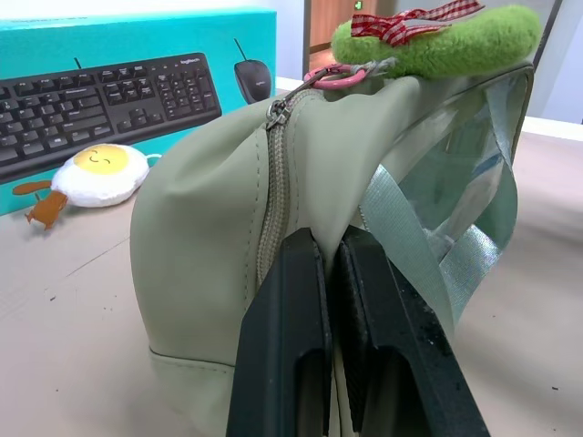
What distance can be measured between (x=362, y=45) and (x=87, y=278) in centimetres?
25.3

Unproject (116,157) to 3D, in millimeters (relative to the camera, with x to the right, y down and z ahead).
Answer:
(-168, -59, 344)

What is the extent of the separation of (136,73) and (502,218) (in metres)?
0.359

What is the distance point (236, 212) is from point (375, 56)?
0.264 ft

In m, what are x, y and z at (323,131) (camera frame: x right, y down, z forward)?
(0.010, -0.026, 0.104)

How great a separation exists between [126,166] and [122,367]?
20.3cm

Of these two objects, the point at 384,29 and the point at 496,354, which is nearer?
the point at 384,29

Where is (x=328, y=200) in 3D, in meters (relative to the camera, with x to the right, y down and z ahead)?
(0.010, -0.005, 0.091)

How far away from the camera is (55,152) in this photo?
0.344m

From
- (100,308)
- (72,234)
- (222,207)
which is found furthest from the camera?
(72,234)

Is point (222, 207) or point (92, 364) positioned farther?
point (92, 364)

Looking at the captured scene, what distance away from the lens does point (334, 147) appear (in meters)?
0.098

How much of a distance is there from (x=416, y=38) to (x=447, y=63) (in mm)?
14

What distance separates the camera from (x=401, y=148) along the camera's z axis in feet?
0.416

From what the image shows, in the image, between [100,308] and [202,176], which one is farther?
[100,308]

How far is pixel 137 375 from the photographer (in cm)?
20.6

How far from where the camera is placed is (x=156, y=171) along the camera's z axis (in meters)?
0.123

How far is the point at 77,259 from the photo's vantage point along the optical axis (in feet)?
0.951

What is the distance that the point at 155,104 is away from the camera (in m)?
0.394

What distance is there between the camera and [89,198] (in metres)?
0.326

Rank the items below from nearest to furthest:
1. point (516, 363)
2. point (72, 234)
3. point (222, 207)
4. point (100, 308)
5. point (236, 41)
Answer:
point (222, 207), point (516, 363), point (100, 308), point (72, 234), point (236, 41)

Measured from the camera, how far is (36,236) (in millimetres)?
311

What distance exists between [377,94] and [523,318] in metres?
0.207
